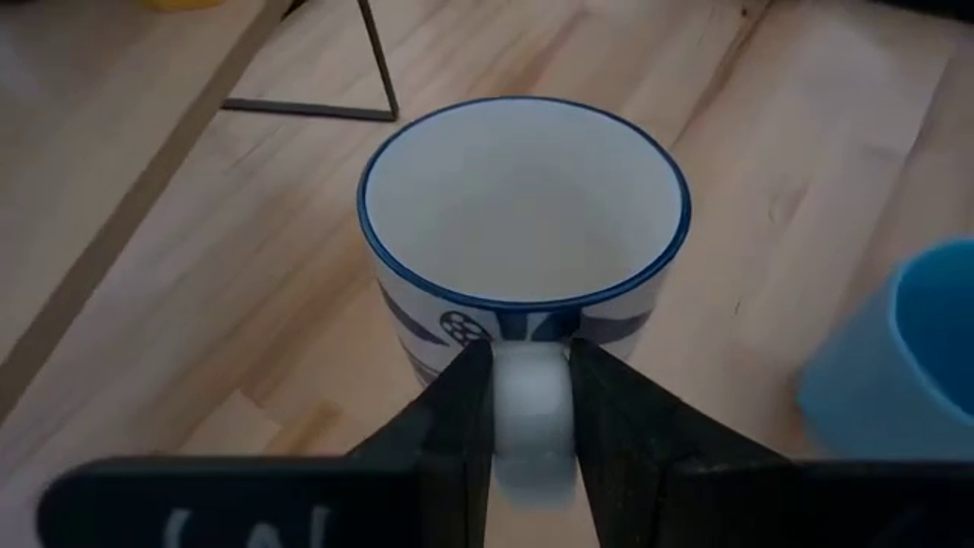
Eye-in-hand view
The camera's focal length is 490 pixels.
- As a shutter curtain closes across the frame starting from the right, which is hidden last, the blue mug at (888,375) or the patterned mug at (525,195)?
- The patterned mug.
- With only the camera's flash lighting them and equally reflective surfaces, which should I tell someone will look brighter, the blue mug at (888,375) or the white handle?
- The white handle.
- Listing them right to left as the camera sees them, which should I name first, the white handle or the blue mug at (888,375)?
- The blue mug.
